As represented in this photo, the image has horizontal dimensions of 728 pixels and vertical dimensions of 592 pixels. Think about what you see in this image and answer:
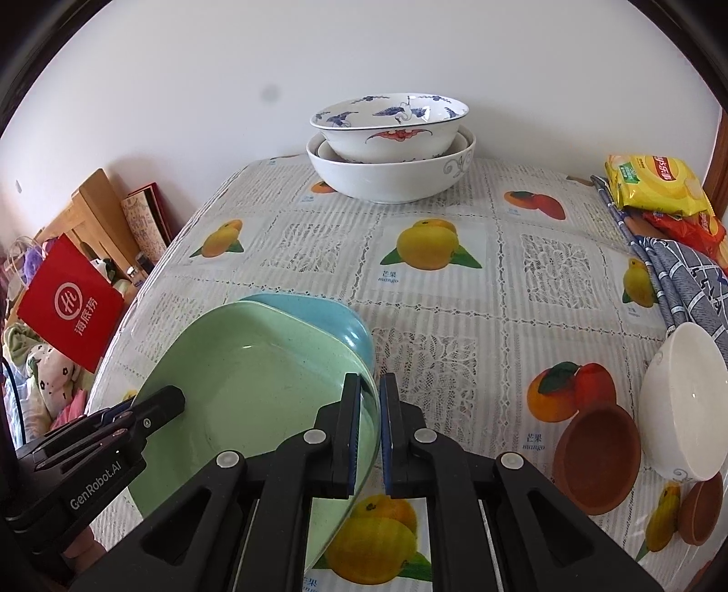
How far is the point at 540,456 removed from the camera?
5.50 inches

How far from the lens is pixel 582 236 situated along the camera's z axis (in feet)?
0.807

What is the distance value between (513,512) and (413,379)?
0.139 m

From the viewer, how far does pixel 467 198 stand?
0.297 metres

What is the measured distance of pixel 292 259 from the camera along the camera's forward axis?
266 millimetres

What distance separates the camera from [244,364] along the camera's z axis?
0.522 ft

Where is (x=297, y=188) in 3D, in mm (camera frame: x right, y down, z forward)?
(-100, -168, 352)

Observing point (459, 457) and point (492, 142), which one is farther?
point (492, 142)

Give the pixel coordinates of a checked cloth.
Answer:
[683,278]

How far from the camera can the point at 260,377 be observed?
0.153 meters

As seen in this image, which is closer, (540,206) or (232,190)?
(540,206)

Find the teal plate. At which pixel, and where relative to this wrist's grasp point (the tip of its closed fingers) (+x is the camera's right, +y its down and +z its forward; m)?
(328, 319), offset (-0.027, -0.031, 0.044)

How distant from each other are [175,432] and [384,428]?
140 millimetres

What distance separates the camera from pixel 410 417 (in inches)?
3.55

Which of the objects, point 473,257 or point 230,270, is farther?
point 230,270

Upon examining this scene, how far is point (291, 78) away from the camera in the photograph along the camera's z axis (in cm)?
32.0

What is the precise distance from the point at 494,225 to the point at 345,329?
19.7 cm

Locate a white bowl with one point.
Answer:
(683, 405)

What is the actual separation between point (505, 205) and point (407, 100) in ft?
0.658

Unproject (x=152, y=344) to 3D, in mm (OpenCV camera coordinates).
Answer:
(-227, 35, 227)
